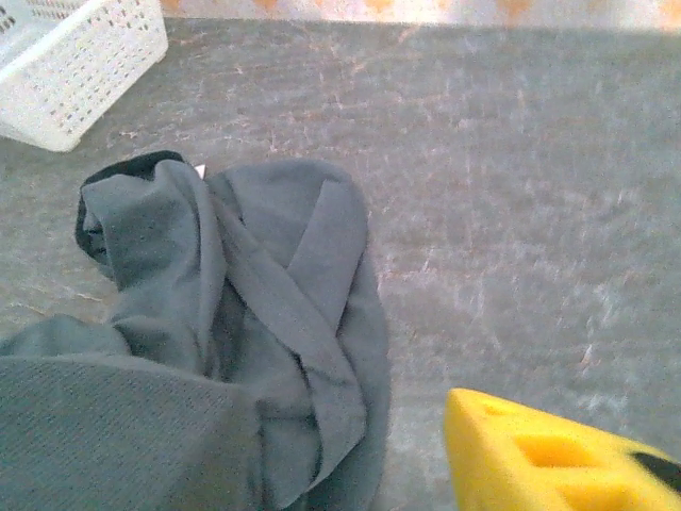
The white basket at pixel column 71, row 53 doesn't move. Which way, right or left, does the cloth at pixel column 259, row 260 need to travel in the image to reach it?
left
If the white basket at pixel column 71, row 53 were slid to the cloth at pixel column 259, row 260, which way would it move in the image, down or up?
down
